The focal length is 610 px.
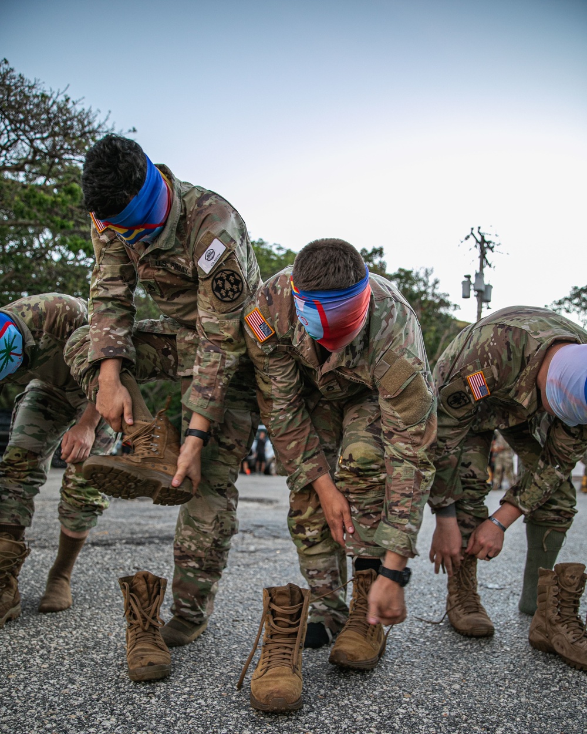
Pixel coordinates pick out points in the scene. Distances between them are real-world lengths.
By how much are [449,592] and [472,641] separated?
0.28 m

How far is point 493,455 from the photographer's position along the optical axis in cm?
1684

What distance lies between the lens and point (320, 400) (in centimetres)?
274

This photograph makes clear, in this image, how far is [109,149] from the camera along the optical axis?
2.23m

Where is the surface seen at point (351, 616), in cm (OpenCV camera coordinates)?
(22, 94, 229)

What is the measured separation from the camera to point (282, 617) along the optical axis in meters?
2.06

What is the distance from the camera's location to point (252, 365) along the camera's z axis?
2.72 meters

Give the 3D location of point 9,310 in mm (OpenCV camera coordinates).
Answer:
(-1313, -259, 2799)

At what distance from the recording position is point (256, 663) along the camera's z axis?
7.59 feet

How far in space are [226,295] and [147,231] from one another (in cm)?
41

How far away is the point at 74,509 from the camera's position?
2947mm

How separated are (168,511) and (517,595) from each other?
424 centimetres

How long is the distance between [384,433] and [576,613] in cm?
108

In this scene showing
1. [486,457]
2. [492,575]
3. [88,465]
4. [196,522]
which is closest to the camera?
[88,465]

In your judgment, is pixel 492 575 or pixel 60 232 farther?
pixel 60 232

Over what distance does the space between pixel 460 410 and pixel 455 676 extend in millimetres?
1046

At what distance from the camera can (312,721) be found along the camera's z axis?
179 centimetres

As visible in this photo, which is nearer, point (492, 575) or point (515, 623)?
point (515, 623)

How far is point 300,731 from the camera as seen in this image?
1716mm

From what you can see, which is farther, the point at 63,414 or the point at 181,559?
the point at 63,414

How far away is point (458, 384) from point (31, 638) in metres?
2.04

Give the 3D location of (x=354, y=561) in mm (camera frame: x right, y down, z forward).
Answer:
(242, 769, 2395)

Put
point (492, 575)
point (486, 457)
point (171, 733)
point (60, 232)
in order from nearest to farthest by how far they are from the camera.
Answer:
point (171, 733) → point (486, 457) → point (492, 575) → point (60, 232)
